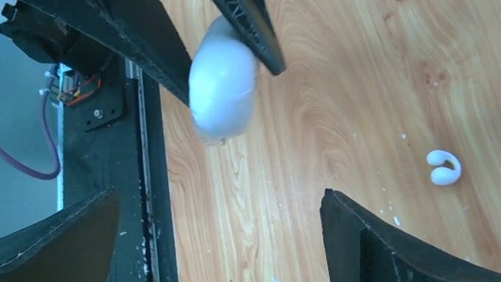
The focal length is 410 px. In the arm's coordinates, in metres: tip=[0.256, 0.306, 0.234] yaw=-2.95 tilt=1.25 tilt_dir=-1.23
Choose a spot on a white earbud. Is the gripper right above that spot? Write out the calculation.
White earbud: at (445, 176)
Spot straight below the gripper: (338, 251)
Error right in the image ≈ 0.088 m
Error up in the image ≈ 0.049 m
Image right, in the arm's axes = (cos(yaw), sin(yaw)) = (cos(-2.95), sin(-2.95)) = (-0.982, -0.190)
Image up, in the arm's axes = (-sin(yaw), cos(yaw)) = (0.190, -0.982)
Move = error right × image right + error up × image up = 0.088 × (-0.982, -0.190) + 0.049 × (0.190, -0.982) = (-0.077, -0.065) m
New position = tip + move = (0.256, 0.306) + (-0.077, -0.065) = (0.179, 0.241) m
Distance to move = √((-0.077)² + (-0.065)²) = 0.101 m
Lined up (within 0.02 m)? 0.101 ≥ 0.02, so no
